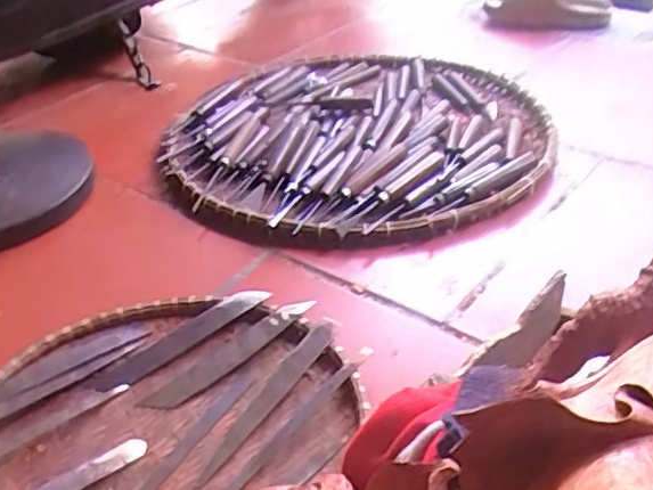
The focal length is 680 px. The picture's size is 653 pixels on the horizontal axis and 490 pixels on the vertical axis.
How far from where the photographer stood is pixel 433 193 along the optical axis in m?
0.788

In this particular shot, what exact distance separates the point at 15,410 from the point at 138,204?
34.6 centimetres

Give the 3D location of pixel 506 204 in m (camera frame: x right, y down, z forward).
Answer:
(0.204, -0.046, 0.770)

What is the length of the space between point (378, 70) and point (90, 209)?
19.23 inches

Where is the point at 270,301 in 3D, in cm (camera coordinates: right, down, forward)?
(-5.4, 5.5, 66.1)

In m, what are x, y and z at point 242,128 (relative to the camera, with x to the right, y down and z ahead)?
(-0.113, -0.157, 0.920)

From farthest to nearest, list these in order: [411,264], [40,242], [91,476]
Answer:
[40,242], [411,264], [91,476]

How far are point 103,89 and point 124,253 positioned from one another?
414 mm

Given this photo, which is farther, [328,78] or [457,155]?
[328,78]

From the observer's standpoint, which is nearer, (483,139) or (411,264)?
(411,264)

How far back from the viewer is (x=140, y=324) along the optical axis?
2.196 ft

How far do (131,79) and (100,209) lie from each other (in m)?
0.365

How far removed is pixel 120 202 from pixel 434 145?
1.333 feet

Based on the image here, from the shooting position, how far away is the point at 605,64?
1.045 metres

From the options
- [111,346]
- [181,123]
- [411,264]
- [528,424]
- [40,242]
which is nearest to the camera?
[528,424]

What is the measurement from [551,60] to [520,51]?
51 millimetres

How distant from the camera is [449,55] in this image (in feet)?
3.850

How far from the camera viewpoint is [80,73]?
117.6cm

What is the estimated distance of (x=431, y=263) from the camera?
2.379 feet

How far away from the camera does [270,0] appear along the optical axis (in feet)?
4.481

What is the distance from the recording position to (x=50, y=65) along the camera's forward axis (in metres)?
1.187

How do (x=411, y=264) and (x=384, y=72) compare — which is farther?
(x=384, y=72)

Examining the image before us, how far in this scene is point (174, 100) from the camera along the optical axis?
1124 mm
